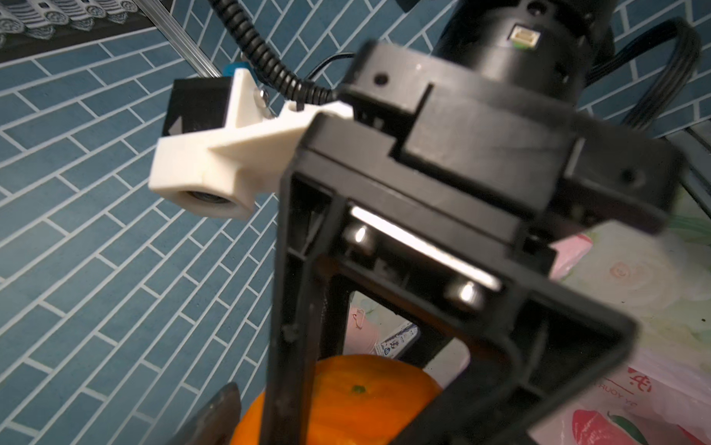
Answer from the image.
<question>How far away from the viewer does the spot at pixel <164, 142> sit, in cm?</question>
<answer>10.1cm</answer>
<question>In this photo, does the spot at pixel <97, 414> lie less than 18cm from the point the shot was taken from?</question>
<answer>no</answer>
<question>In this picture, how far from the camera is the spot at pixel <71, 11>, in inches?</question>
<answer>20.1in</answer>
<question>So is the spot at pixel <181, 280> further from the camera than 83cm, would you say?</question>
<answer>no</answer>
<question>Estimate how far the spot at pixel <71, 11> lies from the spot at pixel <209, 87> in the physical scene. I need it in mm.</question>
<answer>713mm</answer>
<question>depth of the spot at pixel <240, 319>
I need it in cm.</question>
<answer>57.3cm</answer>
